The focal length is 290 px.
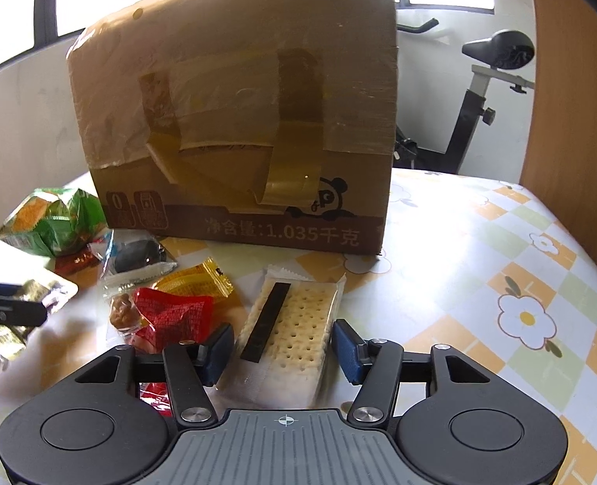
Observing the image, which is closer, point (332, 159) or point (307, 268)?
point (332, 159)

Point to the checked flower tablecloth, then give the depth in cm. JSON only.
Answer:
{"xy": [491, 269], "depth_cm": 22.0}

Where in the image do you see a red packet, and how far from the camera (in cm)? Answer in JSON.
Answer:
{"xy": [171, 314], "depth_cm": 16.6}

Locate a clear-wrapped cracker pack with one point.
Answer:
(290, 328)

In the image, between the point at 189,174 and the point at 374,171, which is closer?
the point at 374,171

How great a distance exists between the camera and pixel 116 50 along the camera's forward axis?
16.8 centimetres

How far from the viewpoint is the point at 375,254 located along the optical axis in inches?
9.43

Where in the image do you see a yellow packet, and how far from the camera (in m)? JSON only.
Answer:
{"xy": [197, 279], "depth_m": 0.203}

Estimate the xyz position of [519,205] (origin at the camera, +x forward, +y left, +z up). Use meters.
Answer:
(0.335, -0.323, 0.059)

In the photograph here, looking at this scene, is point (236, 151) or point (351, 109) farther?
point (236, 151)

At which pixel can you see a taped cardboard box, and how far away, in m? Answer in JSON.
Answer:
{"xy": [238, 144], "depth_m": 0.205}

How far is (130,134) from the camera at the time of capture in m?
0.214

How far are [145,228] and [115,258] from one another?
0.073m

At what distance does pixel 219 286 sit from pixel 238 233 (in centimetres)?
6.6

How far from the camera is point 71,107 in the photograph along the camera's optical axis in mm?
812

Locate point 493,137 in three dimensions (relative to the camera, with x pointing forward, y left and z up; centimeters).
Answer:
(92.5, -78.0, 42.7)

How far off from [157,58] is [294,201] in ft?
0.515

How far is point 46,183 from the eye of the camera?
86.3 cm

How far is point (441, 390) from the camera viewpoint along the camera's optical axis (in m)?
0.061

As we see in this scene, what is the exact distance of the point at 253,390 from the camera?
110 mm

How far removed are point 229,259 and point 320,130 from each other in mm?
130

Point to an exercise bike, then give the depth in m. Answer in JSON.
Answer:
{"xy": [465, 121], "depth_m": 0.764}

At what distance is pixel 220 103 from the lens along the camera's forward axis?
0.188 metres
